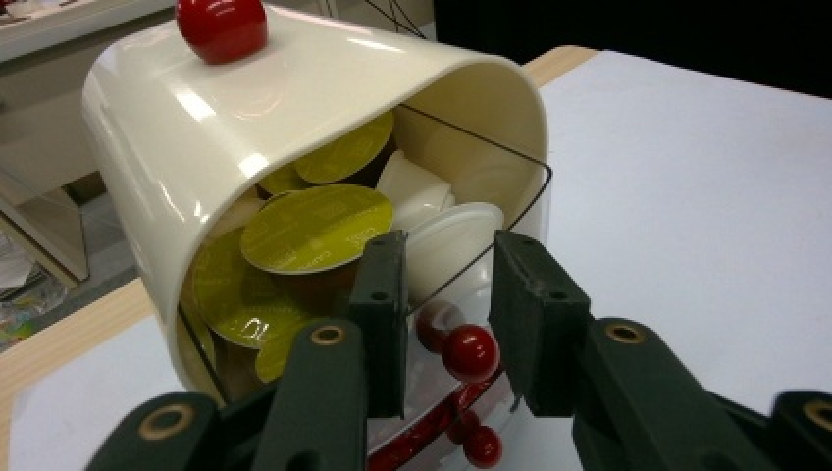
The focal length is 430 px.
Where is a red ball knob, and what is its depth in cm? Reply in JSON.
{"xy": [220, 24], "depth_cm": 12.3}
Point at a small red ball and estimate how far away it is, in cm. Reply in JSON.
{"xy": [469, 352], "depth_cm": 10.3}
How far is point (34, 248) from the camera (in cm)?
132.2
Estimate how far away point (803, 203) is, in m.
0.320
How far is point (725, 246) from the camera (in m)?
0.305
